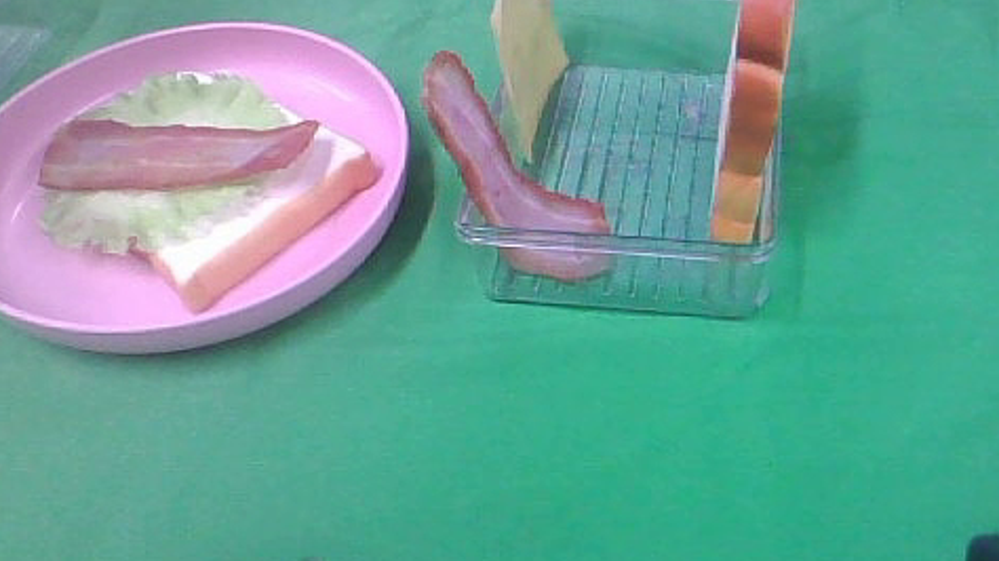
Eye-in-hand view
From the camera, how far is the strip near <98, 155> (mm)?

Approx. 474 millimeters

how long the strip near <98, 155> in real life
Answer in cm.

Approx. 11.8 centimeters

